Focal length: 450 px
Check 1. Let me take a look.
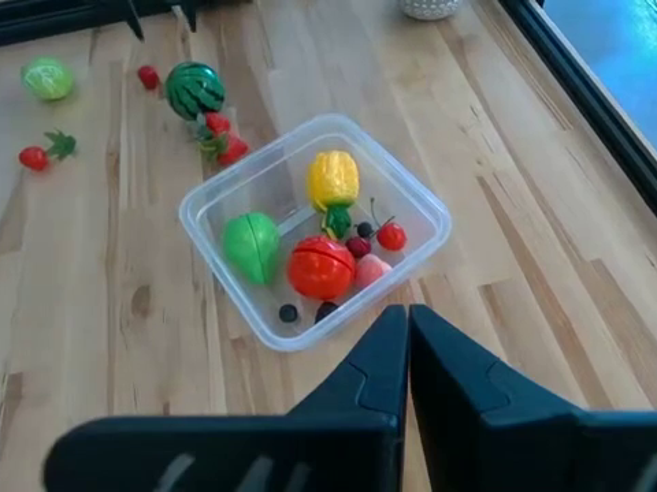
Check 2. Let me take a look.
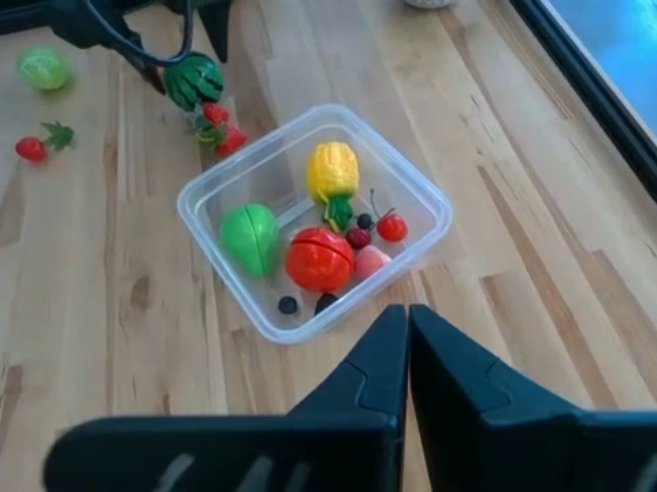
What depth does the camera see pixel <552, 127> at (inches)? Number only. 17.3
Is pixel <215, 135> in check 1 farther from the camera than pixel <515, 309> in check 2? yes
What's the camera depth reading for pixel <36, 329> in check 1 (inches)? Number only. 16.0
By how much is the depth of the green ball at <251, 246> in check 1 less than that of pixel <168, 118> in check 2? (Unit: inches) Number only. 5.0
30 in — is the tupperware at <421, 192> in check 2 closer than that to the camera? yes
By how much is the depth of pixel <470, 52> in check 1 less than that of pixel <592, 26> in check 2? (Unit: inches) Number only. 43.6
